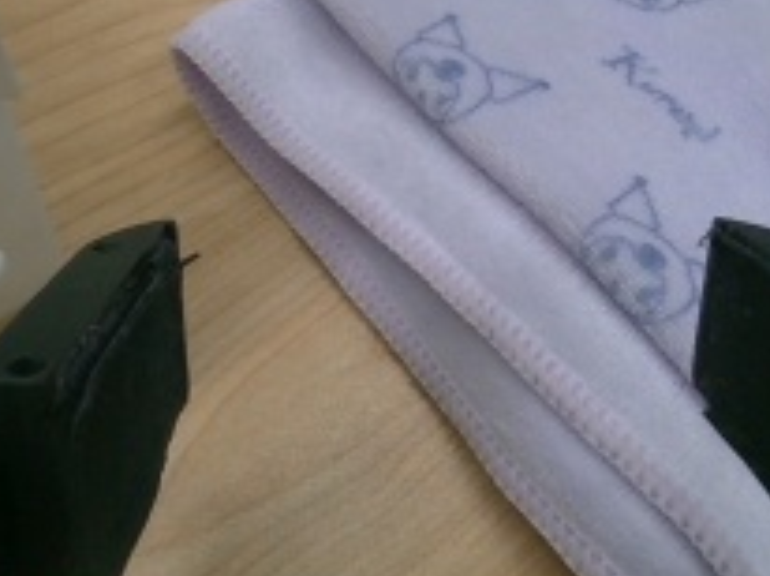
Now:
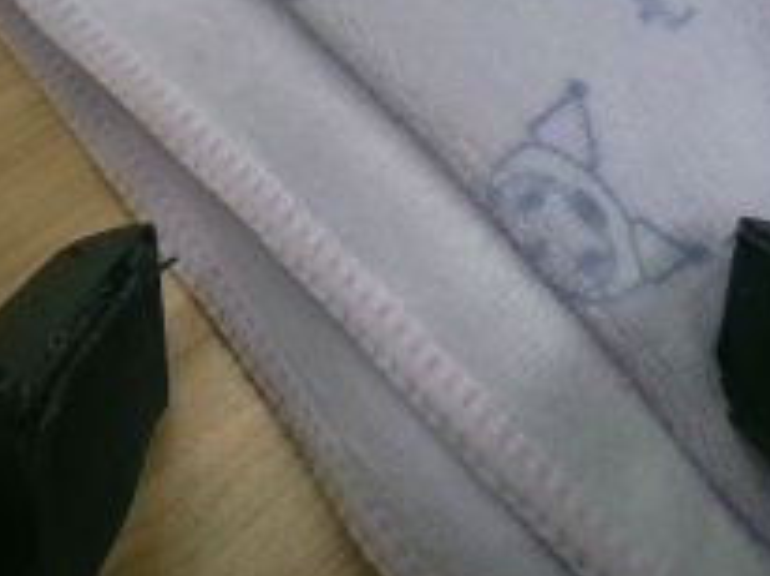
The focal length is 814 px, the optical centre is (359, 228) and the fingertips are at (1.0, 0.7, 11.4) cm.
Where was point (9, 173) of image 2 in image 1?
[238, 243]
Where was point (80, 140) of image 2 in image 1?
[286, 219]
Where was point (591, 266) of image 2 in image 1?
[646, 299]
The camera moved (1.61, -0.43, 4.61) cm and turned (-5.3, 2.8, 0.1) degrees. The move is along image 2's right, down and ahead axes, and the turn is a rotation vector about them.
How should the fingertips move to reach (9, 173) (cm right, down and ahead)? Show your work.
In image 1: (238, 243)
Lens distortion: small
Corrected for the turn = (238, 243) rotated by (5.3, -2.8, -0.1) degrees = (197, 168)
Disparity in x = 197 - 9 = 188 px
Pixels from centre = 197 - 359 = -162 px
Depth = (focal length · move right - pixels from centre · move ahead) / disparity = (814 · 1.61 - (-162) · 4.61) / 188 = (1310.54 - (-746.82)) / 188 = 2057.36 / 188 = 10.9 cm
Right of the camera = (x - centre x) · depth / focal length = (9 - 359) · 10.9 / 814 = -4.7 cm
Down from the camera = (y - centre y) · depth / focal length = (173 - 228) · 10.9 / 814 = -0.7 cm
From the fingertips = (right, down, depth) - fingertips = (-4.7, -0.7, 10.9) - (1.0, 0.7, 11.4) = (-5.7, -1.4, -0.5) cm
Between the fingers? no
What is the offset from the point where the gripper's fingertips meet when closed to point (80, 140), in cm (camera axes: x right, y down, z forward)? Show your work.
In image 1: (286, 219)
Lens distortion: small
Corrected for the turn = (286, 219) rotated by (5.3, -2.8, -0.1) degrees = (245, 143)
Disparity in x = 245 - 80 = 165 px
Pixels from centre = 245 - 359 = -114 px
Depth = (focal length · move right - pixels from centre · move ahead) / disparity = (814 · 1.61 - (-114) · 4.61) / 165 = (1310.54 - (-525.54)) / 165 = 1836.08 / 165 = 11.1 cm
Right of the camera = (x - centre x) · depth / focal length = (80 - 359) · 11.1 / 814 = -3.8 cm
Down from the camera = (y - centre y) · depth / focal length = (140 - 228) · 11.1 / 814 = -1.2 cm
From the fingertips = (right, down, depth) - fingertips = (-3.8, -1.2, 11.1) - (1.0, 0.7, 11.4) = (-4.8, -1.9, -0.3) cm
Between the fingers? no
